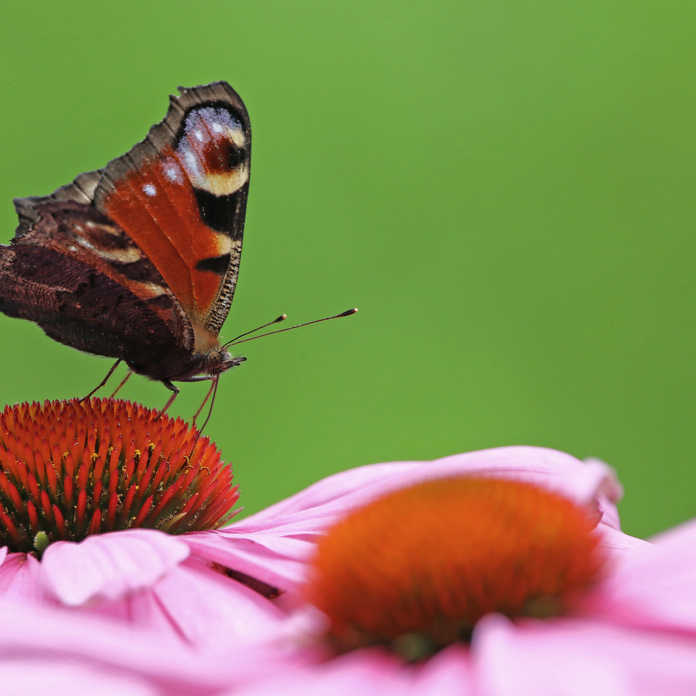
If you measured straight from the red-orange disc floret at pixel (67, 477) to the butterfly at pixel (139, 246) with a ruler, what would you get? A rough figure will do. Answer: around 4 centimeters
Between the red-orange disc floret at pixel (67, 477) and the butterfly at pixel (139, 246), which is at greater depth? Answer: the butterfly
